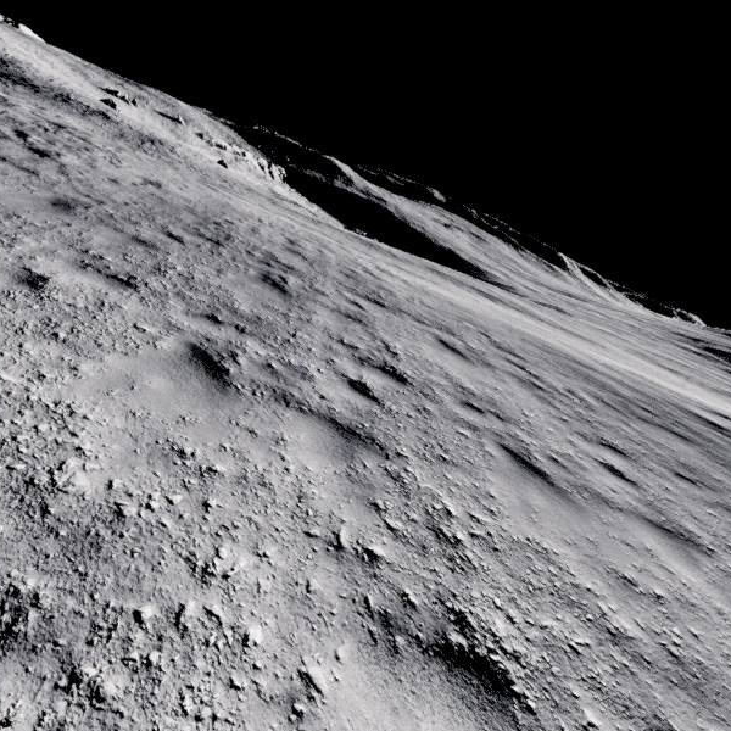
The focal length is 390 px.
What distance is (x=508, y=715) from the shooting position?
7.13 ft

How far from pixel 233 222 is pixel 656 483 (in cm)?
1226

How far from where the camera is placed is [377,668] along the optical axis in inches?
83.2

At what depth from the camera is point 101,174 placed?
1068 centimetres

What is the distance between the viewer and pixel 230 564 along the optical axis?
2.30 metres

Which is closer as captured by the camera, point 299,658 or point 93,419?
point 299,658

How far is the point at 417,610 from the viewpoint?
2526 mm

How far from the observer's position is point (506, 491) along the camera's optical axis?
428 centimetres

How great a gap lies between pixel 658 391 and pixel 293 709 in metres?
16.2

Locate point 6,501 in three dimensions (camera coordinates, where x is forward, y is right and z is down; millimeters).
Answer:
(2103, -1972, 744)

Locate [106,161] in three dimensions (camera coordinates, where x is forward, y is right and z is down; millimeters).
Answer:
(12715, -8672, -6838)

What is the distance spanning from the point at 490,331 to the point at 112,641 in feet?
39.0

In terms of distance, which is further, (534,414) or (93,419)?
(534,414)

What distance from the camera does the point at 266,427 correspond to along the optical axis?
3.64 m

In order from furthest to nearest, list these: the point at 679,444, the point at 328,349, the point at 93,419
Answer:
the point at 679,444, the point at 328,349, the point at 93,419

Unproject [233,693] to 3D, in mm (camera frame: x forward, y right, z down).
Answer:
(1761, -595, 1473)

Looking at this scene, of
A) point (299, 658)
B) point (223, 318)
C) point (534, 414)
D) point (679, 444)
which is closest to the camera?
point (299, 658)

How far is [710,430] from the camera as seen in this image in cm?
1114

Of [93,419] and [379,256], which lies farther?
[379,256]

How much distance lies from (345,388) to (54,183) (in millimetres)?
8368

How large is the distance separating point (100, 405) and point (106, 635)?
1.82m

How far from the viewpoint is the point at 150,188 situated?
1174 centimetres

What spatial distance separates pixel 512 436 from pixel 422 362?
2.09 metres
